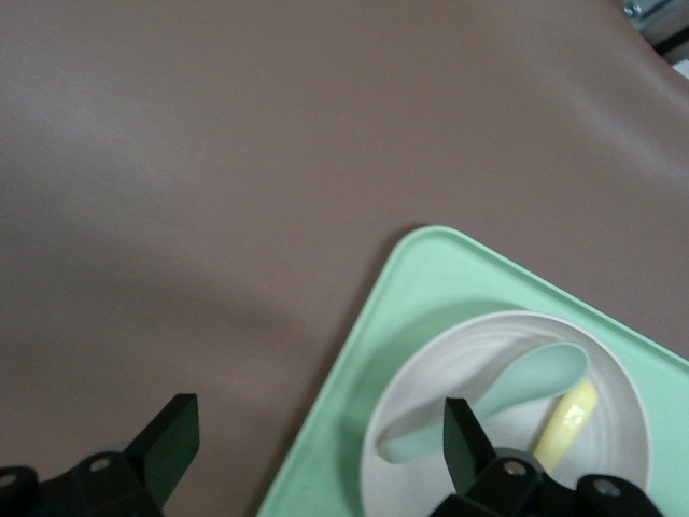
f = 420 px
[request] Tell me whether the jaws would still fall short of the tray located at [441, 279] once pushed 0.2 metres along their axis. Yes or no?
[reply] No
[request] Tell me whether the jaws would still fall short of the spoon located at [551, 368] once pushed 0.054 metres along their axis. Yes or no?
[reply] Yes
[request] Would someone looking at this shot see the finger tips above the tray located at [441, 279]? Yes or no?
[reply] No
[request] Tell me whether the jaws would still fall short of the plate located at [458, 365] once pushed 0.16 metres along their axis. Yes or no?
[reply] No
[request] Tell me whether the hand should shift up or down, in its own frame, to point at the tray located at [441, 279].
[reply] Up
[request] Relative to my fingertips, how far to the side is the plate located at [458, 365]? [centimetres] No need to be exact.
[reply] Right 8 centimetres
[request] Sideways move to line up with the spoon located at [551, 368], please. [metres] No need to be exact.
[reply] Right 0.14 metres
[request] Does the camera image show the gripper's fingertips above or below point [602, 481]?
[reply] Above
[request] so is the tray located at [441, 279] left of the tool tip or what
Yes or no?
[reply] No
